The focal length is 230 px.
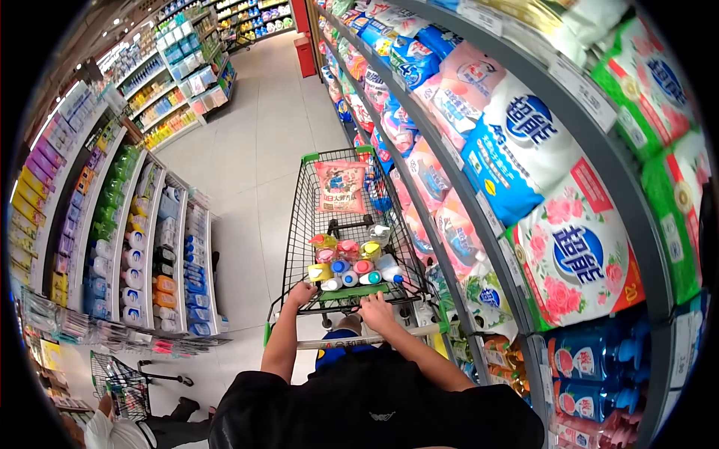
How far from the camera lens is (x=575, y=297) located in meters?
0.226

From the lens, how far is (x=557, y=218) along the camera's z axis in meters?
0.243

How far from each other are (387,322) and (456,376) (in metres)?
0.229

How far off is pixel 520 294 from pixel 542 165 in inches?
9.89

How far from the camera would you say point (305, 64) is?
2.265m

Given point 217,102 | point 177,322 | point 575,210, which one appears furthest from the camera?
point 217,102

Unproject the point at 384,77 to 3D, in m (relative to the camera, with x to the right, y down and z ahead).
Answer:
(0.075, -0.552, 0.673)

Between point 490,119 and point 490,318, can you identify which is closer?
point 490,119

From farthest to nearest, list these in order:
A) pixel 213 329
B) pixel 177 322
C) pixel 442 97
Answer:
pixel 213 329 → pixel 177 322 → pixel 442 97

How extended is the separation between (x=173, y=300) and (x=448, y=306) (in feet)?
4.489

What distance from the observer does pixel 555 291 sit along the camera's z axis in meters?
0.263

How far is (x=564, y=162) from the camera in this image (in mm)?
229

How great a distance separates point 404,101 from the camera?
1.985 feet

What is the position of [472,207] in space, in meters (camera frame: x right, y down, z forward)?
(0.238, -0.060, 0.463)

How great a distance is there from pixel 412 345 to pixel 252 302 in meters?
1.339

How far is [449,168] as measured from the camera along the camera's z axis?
1.676 feet

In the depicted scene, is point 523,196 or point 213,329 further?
point 213,329

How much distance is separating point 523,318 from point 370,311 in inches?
15.00

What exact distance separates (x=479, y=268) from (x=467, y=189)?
0.215m

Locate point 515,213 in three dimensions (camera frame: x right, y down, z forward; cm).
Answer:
(28.9, -4.0, 36.8)

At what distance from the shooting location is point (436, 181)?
27.04 inches

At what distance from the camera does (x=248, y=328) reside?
4.511 feet

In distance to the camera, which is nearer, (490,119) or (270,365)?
(490,119)
